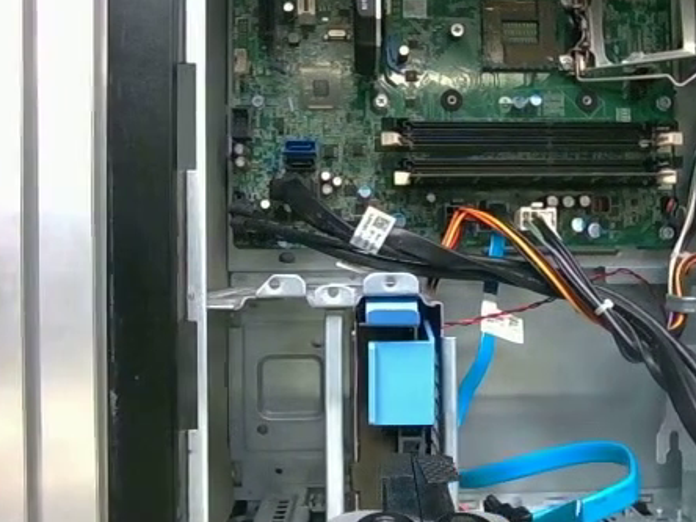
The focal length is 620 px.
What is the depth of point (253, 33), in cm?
33.5
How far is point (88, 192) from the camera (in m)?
0.350
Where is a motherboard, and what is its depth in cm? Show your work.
Position in the image: (435, 60)
Edge pixels: (234, 53), (676, 56)
Apparent size = sqrt((676 - 234)**2 + (56 - 53)**2) = 442 px
Real size ~ 23.2 cm
Distance = focal length * real size / apparent size = 620 * 23.2 / 442 = 32.5 cm
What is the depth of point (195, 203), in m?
0.183
